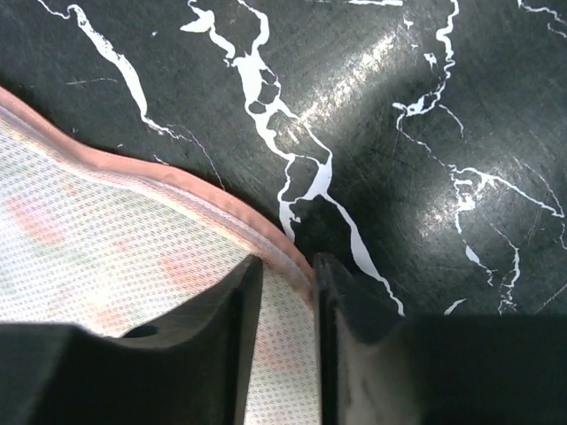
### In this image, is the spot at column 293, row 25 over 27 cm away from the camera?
No.

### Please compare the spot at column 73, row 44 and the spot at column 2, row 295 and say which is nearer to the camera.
spot at column 73, row 44

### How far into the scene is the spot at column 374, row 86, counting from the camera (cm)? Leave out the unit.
12.9

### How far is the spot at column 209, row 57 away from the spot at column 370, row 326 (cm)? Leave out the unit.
11.2

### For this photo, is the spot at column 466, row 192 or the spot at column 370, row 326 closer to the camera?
spot at column 370, row 326

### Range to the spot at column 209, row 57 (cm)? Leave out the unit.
14.2

